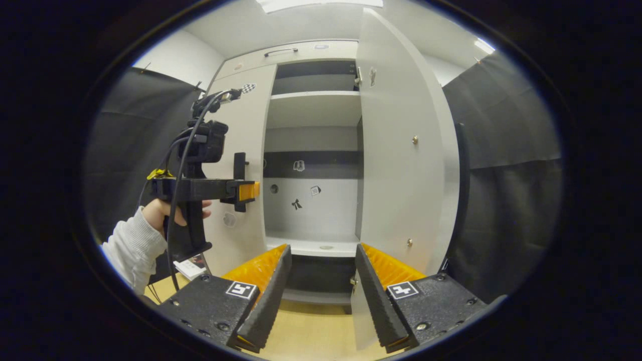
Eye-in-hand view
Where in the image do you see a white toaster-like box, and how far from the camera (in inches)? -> not in frame
distance from camera to point 320,218 in inches? Number only. -> 23.9
Depth to point 260,234, please. [inches] Number only. -> 14.2
What's the distance to the shelf seen at 313,108 from the camera position in inches? Number only. -> 16.8
